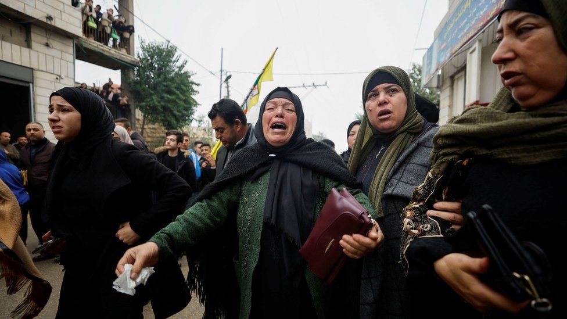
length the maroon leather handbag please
10.6 inches
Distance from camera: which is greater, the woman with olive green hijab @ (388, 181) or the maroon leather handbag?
The woman with olive green hijab
